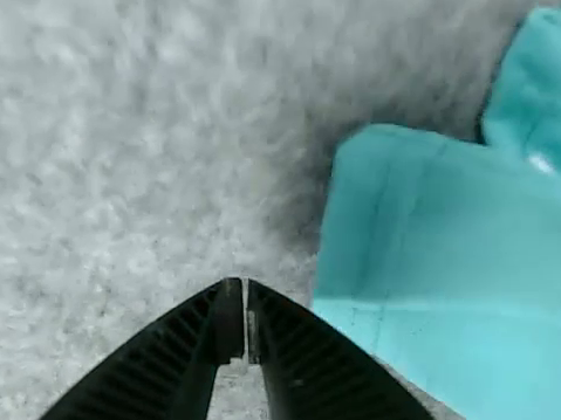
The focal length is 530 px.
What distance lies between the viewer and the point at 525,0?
3.96 inches

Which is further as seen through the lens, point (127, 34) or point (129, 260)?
point (129, 260)

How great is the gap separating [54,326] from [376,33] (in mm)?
119

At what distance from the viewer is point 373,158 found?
0.110 m

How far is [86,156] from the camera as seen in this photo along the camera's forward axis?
0.118 m

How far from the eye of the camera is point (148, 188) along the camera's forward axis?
124 mm

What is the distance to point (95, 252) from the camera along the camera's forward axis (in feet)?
0.445

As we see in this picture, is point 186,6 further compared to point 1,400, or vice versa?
point 1,400

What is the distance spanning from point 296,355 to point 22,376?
4.28 inches

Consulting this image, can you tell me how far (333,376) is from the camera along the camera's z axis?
0.097 m

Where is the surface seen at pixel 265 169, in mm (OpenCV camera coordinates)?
(-3, -9, 121)

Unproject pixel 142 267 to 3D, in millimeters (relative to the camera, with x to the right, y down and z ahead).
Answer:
(-36, 15, 139)

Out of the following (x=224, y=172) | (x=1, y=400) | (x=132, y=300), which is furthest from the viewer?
(x=1, y=400)

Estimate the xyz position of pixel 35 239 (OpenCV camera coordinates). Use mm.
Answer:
(-62, 7, 133)

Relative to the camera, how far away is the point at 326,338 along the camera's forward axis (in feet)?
0.353

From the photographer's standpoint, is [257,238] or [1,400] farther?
[1,400]

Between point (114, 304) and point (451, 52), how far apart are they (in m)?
0.107

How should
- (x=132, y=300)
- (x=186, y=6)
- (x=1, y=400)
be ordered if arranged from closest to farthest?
1. (x=186, y=6)
2. (x=132, y=300)
3. (x=1, y=400)

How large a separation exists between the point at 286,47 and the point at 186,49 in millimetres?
20

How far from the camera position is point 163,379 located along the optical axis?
3.77 inches

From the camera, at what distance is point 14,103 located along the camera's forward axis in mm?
110
